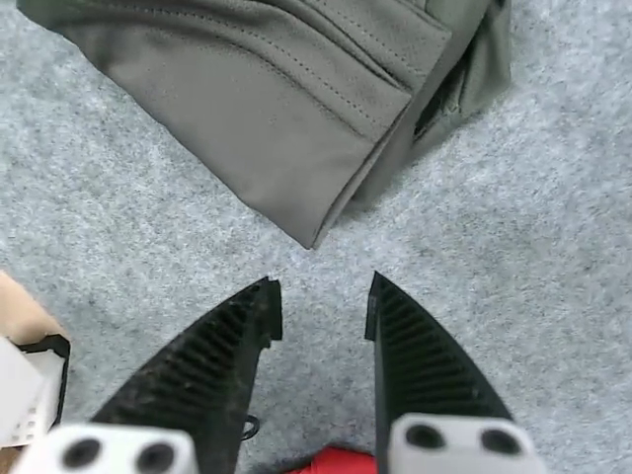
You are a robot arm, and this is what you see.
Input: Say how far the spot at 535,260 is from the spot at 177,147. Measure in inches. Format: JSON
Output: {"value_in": 6.5}
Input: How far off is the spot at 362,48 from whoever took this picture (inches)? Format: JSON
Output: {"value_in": 6.5}
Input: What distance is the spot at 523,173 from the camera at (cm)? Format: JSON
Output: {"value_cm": 18.8}
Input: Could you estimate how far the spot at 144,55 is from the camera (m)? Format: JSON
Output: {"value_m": 0.169}
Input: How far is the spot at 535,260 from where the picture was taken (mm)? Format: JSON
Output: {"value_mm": 205}
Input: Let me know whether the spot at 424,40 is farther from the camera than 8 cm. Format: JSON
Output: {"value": true}
